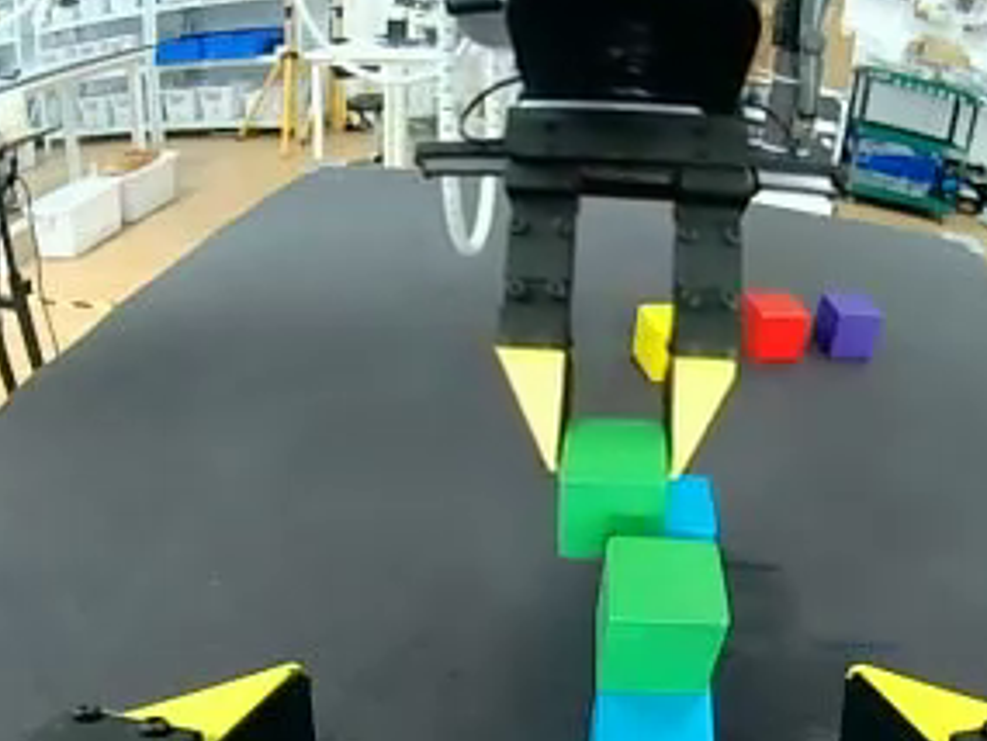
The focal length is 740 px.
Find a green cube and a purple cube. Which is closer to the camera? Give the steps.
Green cube: at (663, 600), depth ≈ 17.3 cm
Purple cube: at (846, 323), depth ≈ 41.4 cm
Depths: 17.3 < 41.4
Closer to the camera: green cube
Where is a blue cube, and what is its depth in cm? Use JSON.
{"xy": [645, 739], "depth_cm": 17.3}
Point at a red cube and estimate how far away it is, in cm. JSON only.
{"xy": [777, 327], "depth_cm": 40.1}
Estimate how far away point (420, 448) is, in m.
0.313
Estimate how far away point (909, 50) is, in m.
3.854
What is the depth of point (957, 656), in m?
0.236
